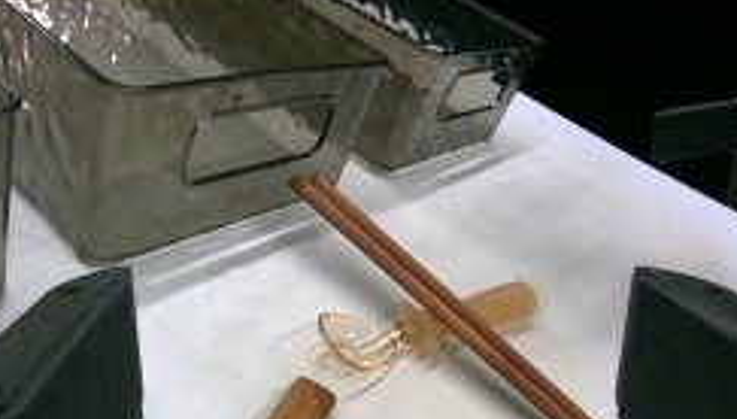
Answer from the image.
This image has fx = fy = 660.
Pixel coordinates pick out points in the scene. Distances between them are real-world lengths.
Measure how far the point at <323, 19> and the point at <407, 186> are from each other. around 108 millimeters
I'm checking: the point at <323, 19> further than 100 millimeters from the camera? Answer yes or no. yes
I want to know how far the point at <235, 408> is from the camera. around 213 millimeters
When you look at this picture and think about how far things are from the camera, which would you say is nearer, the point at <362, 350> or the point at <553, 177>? the point at <362, 350>
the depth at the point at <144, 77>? around 383 millimeters
